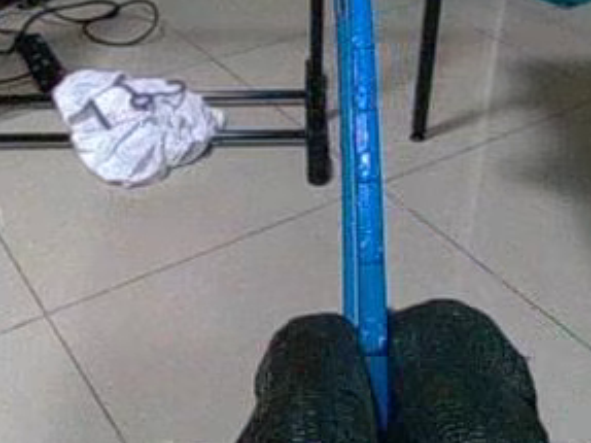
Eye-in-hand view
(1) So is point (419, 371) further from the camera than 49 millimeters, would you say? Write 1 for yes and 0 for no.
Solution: 1
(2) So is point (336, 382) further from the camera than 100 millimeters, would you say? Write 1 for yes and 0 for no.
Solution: 0
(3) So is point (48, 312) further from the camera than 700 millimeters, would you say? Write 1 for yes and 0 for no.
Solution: 1
